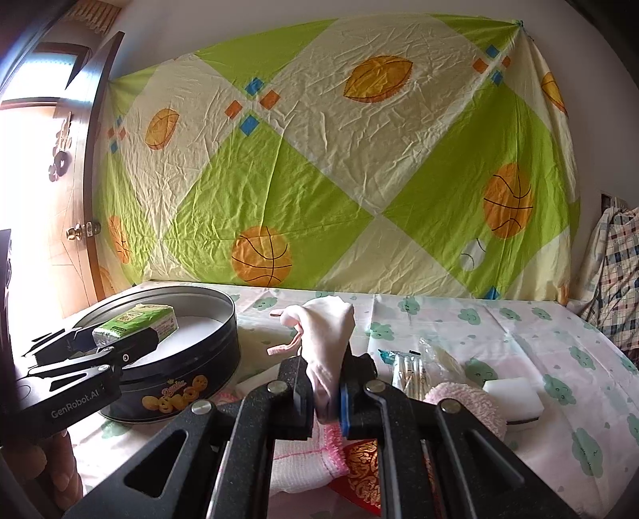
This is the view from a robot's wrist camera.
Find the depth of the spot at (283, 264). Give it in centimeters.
approx. 53 centimeters
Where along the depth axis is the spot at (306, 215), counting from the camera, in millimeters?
approx. 474 millimeters
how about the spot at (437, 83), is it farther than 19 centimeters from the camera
yes
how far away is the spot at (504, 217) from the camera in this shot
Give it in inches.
approx. 16 inches
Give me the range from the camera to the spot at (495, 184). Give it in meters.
approx. 0.38 meters
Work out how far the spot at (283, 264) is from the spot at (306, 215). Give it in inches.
approx. 5 inches
